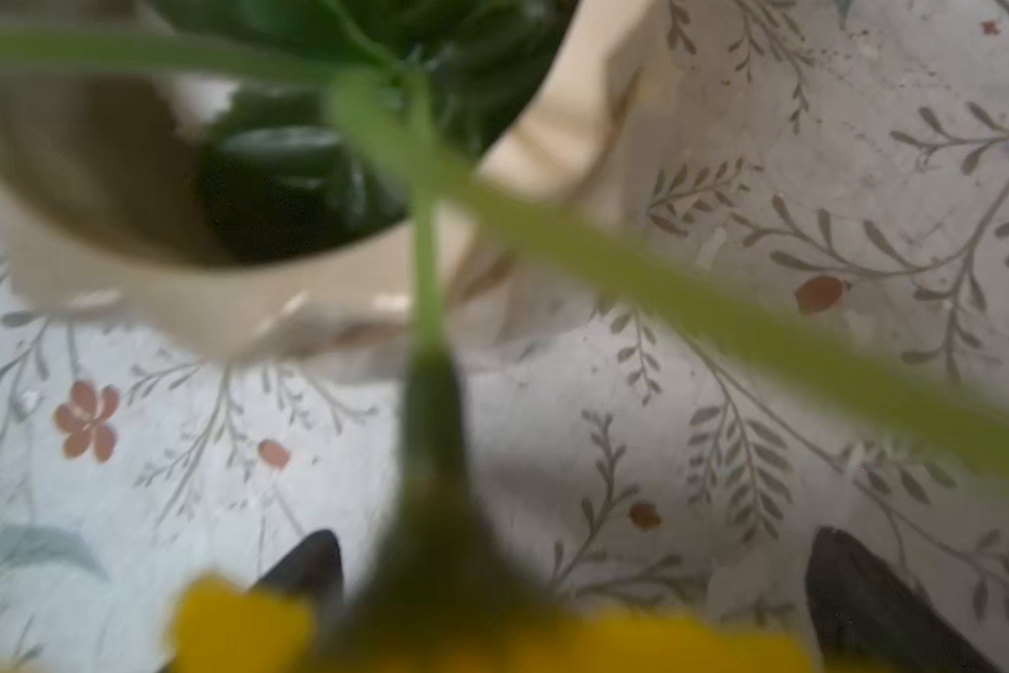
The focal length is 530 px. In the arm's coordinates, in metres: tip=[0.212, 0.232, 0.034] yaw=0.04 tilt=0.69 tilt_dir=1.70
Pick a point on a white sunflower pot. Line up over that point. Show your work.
White sunflower pot: at (34, 188)
Going straight down, the gripper lands at: (594, 529)
Gap right in the picture ~ -0.066 m
Gap up in the picture ~ 0.051 m
Picture right, in the arm's axes = (cos(yaw), sin(yaw)) = (cos(0.04), sin(0.04)) = (0.999, 0.040)
Picture up, in the arm's axes = (-sin(yaw), cos(yaw)) = (-0.040, 0.999)
Move = gap right * picture right + gap up * picture up = -0.066 * (0.999, 0.040) + 0.051 * (-0.040, 0.999) = (-0.068, 0.048) m
New position = tip + move = (0.212, 0.232) + (-0.068, 0.048) = (0.144, 0.280) m
Distance to move = sqrt((-0.068)**2 + 0.048**2) = 0.083 m
Lined up already (within 0.02 m)? 0.083 >= 0.02, so no
